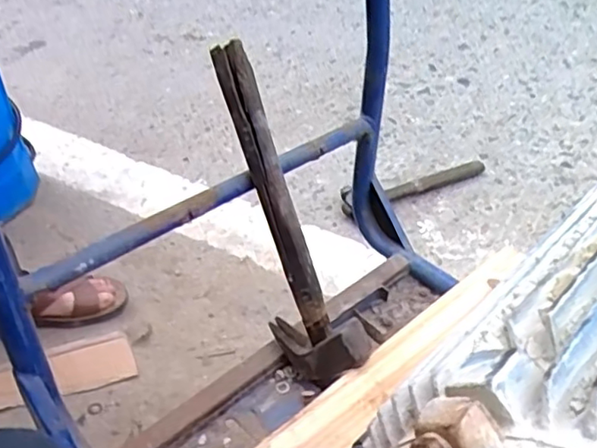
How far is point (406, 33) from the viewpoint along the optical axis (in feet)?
6.20

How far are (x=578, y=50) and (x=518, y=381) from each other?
160.8cm

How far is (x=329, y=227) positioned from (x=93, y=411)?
1.954 feet

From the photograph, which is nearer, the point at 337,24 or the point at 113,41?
the point at 337,24

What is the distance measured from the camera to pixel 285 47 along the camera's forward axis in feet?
7.08

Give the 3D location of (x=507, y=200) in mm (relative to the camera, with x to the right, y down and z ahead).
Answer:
(446, -50, 1280)

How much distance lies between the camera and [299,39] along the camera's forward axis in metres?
2.15

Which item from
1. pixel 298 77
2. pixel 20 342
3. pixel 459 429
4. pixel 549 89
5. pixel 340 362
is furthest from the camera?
pixel 298 77

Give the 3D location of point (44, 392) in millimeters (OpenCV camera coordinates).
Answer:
(-220, 146, 538)

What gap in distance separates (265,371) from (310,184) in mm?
792

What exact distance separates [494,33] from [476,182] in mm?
651

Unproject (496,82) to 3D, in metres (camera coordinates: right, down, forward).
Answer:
(0.523, -0.374, 1.581)

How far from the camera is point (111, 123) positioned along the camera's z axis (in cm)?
174.4

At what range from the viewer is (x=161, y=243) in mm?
1277

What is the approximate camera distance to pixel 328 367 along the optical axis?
2.106ft

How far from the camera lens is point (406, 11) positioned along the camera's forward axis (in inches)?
77.60

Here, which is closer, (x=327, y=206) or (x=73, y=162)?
(x=327, y=206)

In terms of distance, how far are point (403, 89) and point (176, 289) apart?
34.90 inches

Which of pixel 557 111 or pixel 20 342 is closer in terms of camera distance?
pixel 20 342

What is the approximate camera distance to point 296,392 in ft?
2.19

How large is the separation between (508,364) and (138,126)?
164.9 cm

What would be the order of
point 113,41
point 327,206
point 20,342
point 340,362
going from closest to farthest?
point 20,342 → point 340,362 → point 327,206 → point 113,41

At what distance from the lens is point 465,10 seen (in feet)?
6.07
